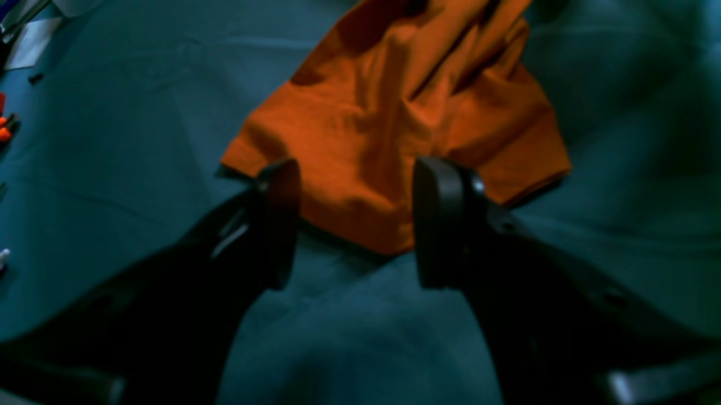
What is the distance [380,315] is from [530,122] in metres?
0.144

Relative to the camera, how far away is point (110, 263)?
0.723 ft

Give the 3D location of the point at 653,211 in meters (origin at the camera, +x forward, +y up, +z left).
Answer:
(0.160, -0.003, -0.152)

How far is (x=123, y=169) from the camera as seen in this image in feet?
0.813

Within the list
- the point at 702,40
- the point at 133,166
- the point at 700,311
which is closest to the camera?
the point at 700,311

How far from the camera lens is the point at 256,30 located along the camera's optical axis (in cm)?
26.7

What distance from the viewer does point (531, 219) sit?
172mm

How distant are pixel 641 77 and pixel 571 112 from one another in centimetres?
4.7

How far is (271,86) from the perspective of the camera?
24.3 cm

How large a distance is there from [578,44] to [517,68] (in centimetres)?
4.3

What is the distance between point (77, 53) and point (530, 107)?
1.430 ft

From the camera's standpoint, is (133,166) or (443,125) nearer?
(443,125)

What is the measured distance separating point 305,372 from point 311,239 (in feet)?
0.249

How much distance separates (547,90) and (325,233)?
169 mm

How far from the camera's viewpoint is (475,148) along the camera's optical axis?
178 millimetres

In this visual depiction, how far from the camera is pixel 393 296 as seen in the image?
174 mm

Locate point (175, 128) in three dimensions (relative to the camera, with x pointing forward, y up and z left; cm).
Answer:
(25.0, 6.4, 15.7)

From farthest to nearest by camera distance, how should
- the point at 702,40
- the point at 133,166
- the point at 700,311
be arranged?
the point at 133,166
the point at 702,40
the point at 700,311

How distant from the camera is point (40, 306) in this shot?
0.220 m

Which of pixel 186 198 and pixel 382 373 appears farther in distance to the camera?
pixel 186 198

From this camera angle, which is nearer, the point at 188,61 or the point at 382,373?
the point at 382,373

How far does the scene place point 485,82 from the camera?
19.2cm

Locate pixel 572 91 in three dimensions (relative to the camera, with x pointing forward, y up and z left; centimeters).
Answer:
(19.1, 7.2, -12.9)
